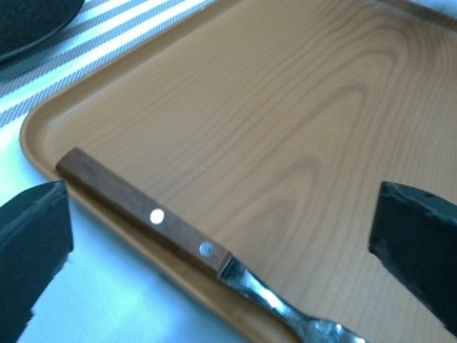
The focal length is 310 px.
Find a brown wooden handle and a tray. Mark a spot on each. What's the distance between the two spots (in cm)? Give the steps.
Brown wooden handle: at (90, 176), depth ≈ 15.5 cm
Tray: at (292, 102), depth ≈ 22.2 cm
Difference across the image ≈ 13.3 cm
Depth difference = 22.2 - 15.5 = 6.7 cm
Total distance = √(difference across the image² + depth difference²) = √(13.3² + 6.7²) = 14.9 cm
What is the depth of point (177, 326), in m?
0.131
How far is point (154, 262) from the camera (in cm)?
13.4
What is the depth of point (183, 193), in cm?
16.7
